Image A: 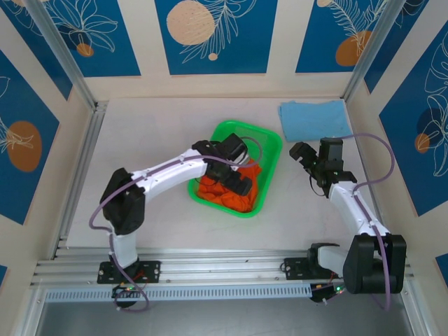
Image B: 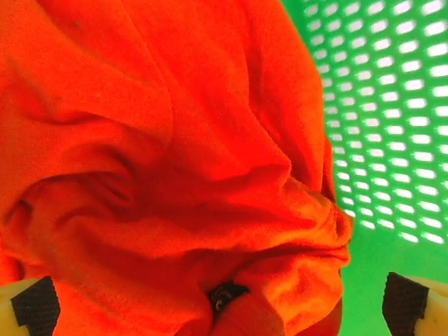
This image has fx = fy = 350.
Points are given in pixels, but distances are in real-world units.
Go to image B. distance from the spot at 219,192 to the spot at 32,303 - 81 millimeters.
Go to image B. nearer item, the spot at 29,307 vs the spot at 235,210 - The spot at 29,307.
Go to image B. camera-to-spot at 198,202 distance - 146 millimeters.
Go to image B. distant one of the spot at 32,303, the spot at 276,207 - The spot at 276,207.
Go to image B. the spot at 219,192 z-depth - 145 millimeters.
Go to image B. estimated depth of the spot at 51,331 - 91 millimeters.
